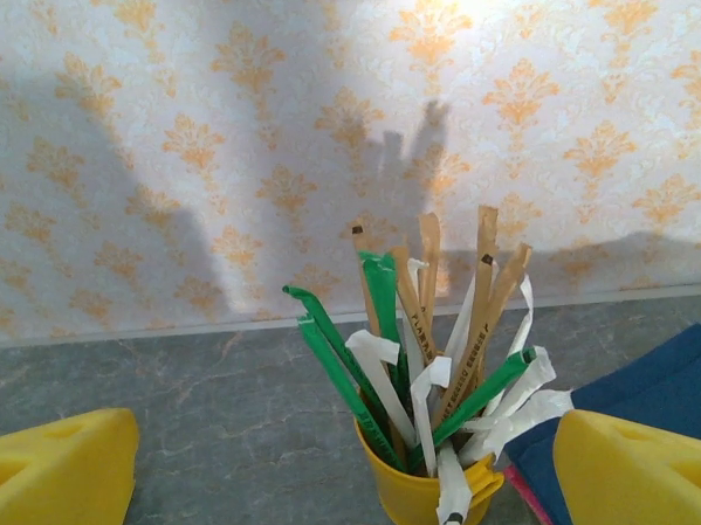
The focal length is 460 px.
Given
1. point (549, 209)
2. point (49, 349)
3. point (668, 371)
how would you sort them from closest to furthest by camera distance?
point (668, 371) → point (549, 209) → point (49, 349)

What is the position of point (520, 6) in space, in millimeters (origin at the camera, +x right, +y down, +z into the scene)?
(123, -185, 328)

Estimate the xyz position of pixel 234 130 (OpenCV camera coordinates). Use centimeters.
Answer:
(-10.2, -11.7, 40.2)

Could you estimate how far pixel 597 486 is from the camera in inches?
3.13

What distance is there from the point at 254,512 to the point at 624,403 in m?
0.302

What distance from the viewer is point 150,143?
41.3cm

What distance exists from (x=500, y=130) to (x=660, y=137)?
0.451 ft

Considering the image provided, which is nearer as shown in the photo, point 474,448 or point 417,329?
point 474,448

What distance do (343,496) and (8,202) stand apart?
44.0cm

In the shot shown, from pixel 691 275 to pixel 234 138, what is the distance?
0.500m

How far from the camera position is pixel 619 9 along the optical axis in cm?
32.7

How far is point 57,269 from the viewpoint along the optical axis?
0.525 metres

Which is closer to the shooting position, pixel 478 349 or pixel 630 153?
pixel 478 349

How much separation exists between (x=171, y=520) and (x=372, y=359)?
270 mm

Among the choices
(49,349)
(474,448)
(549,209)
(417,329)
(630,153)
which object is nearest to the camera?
(474,448)

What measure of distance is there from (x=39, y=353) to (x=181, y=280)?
220 millimetres

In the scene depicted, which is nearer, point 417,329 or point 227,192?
point 417,329

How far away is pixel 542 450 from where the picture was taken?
0.303 metres

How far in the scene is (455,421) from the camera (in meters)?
0.281

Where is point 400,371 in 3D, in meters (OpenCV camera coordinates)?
(0.036, 0.078, 0.328)

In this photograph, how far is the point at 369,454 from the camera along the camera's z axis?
28.9 cm

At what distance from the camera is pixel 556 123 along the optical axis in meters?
0.386

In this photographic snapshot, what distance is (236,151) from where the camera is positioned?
41.6 cm
